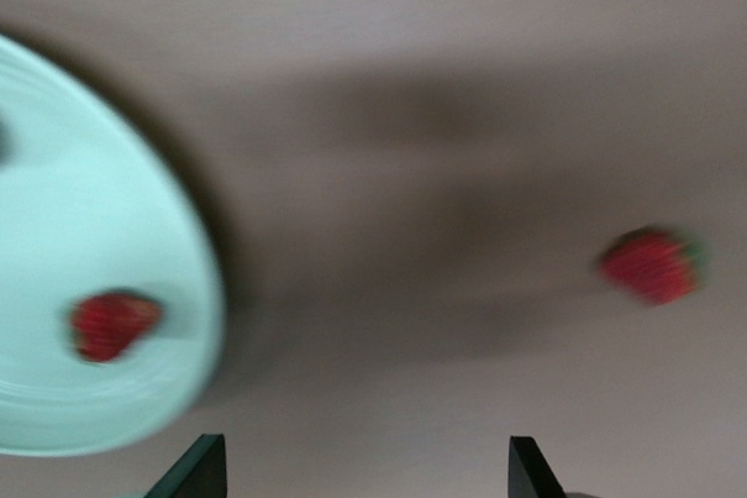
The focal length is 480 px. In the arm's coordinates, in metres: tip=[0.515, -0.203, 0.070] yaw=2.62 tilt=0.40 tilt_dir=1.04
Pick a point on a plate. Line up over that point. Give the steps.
Plate: pixel (74, 210)
Where the gripper would land: (376, 320)
Error right in the image ≈ -0.125 m
Error up in the image ≈ 0.062 m
Image right, in the arm's axes = (cos(yaw), sin(yaw)) = (cos(2.62), sin(2.62)) = (-0.867, 0.498)
Image up, in the arm's axes = (-sin(yaw), cos(yaw)) = (-0.498, -0.867)
Move = error right · image right + error up · image up = -0.125 · (-0.867, 0.498) + 0.062 · (-0.498, -0.867) = (0.077, -0.116) m
Goal = tip + move = (0.515, -0.203) + (0.077, -0.116) = (0.592, -0.319) m
Distance to move = √(0.077² + (-0.116)²) = 0.139 m
Lined up already (within 0.02 m)? 0.139 ≥ 0.02, so no
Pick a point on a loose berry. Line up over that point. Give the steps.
Loose berry: pixel (651, 266)
Where the gripper would land: (376, 320)
Error right in the image ≈ 0.120 m
Error up in the image ≈ 0.032 m
Image right, in the arm's axes = (cos(yaw), sin(yaw)) = (cos(2.62), sin(2.62)) = (-0.867, 0.498)
Image up, in the arm's axes = (-sin(yaw), cos(yaw)) = (-0.498, -0.867)
Move = error right · image right + error up · image up = 0.120 · (-0.867, 0.498) + 0.032 · (-0.498, -0.867) = (-0.120, 0.032) m
Goal = tip + move = (0.515, -0.203) + (-0.120, 0.032) = (0.395, -0.171) m
Distance to move = √((-0.120)² + 0.032²) = 0.124 m
Lined up already (within 0.02 m)? 0.124 ≥ 0.02, so no
